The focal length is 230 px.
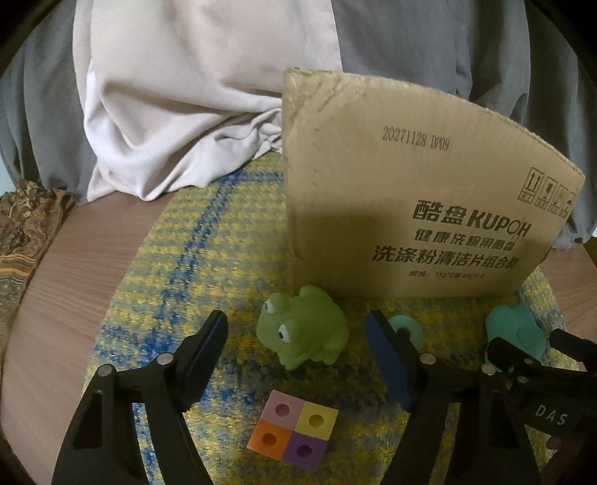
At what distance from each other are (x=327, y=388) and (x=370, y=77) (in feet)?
0.549

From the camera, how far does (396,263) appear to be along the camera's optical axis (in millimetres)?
138

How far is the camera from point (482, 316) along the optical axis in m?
0.153

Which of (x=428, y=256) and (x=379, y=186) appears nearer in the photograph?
(x=379, y=186)

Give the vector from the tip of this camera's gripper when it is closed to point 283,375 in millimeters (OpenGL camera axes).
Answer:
(-8, -46, -6)

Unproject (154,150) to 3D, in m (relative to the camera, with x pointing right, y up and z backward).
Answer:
(-0.202, 0.147, -0.259)

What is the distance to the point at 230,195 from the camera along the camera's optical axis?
288mm

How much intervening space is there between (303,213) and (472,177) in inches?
3.64

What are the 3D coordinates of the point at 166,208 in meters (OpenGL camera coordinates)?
(-0.178, 0.062, -0.276)

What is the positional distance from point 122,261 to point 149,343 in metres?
0.126

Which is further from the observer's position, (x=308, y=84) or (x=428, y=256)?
(x=428, y=256)

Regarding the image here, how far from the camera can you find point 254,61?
23.8cm

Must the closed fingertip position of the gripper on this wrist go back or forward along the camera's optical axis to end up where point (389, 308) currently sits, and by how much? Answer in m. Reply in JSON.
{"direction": "forward", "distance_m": 0.038}

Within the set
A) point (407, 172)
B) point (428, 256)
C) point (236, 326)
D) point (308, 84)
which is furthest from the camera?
point (236, 326)

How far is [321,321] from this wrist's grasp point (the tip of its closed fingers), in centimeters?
1.6

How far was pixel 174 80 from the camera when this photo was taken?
202 millimetres

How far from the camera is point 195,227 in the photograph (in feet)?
0.803

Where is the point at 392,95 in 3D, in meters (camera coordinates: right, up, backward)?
(0.037, 0.061, -0.068)

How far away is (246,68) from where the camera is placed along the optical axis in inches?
9.81

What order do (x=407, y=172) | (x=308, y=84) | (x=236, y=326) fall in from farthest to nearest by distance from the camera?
1. (x=236, y=326)
2. (x=407, y=172)
3. (x=308, y=84)

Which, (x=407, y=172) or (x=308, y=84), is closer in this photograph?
(x=308, y=84)

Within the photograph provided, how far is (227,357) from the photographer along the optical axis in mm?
144

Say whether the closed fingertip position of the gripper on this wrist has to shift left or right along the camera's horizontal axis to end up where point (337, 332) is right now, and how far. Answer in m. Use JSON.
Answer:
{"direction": "right", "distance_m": 0.026}

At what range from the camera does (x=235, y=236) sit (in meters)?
0.231

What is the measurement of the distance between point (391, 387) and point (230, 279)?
155mm

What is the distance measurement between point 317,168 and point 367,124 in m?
0.030

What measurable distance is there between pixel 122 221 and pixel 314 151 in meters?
0.325
